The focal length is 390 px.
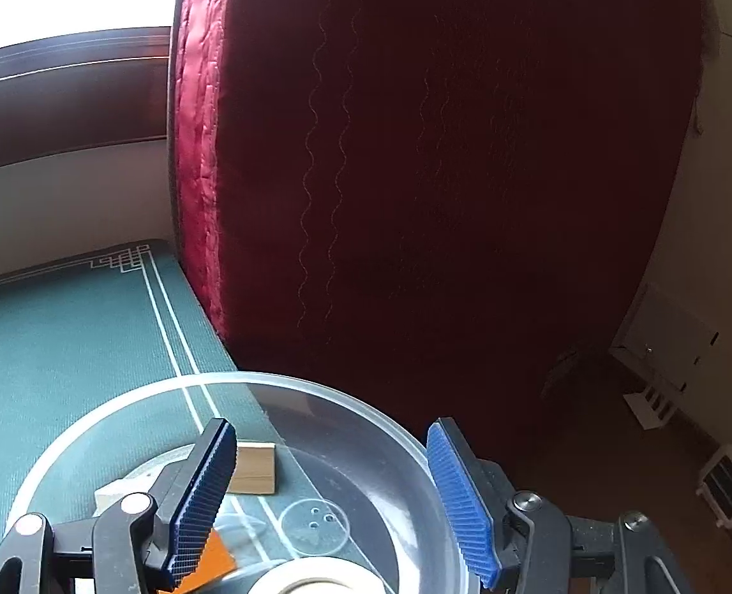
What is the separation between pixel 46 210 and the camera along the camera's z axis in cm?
37.3

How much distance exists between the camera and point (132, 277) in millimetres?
392

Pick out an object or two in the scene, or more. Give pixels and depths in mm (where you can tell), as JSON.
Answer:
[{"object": "bowl", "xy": [386, 470], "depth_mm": 203}, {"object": "small heater", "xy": [729, 487]}]

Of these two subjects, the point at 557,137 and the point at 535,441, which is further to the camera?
the point at 535,441

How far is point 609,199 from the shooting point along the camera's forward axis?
0.686m

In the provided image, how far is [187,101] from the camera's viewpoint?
0.997 feet

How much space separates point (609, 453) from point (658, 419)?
0.430m

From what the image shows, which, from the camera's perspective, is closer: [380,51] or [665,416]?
[380,51]

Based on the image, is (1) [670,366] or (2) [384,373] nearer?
(2) [384,373]

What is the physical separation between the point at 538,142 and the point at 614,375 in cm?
155.2

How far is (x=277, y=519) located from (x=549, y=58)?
0.529 m

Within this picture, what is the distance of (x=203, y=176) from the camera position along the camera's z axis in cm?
28.3

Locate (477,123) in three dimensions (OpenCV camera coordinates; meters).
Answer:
(0.111, -0.172, 0.350)

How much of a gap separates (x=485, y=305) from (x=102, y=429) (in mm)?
465

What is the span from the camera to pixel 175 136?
355 mm

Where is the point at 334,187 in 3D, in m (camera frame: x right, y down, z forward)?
(-0.024, -0.087, 0.304)

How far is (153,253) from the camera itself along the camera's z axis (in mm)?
453

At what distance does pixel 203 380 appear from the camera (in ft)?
0.738
